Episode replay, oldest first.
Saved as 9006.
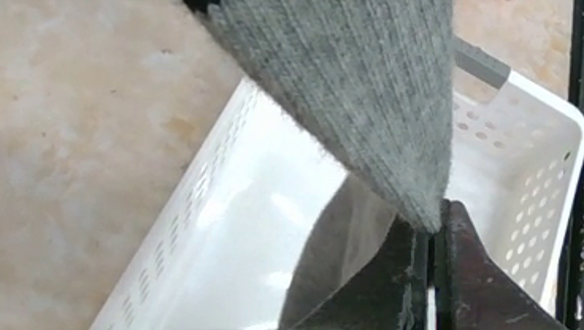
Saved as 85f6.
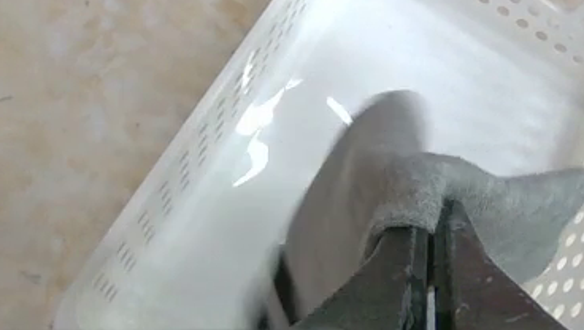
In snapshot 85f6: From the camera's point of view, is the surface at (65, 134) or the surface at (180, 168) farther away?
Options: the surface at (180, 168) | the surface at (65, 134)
the surface at (65, 134)
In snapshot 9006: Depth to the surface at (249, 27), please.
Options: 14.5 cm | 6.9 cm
6.9 cm
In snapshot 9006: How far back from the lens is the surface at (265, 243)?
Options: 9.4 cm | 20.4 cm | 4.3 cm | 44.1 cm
44.1 cm
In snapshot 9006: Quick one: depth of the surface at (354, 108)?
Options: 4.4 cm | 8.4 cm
8.4 cm
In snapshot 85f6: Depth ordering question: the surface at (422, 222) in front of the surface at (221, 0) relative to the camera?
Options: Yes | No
Yes
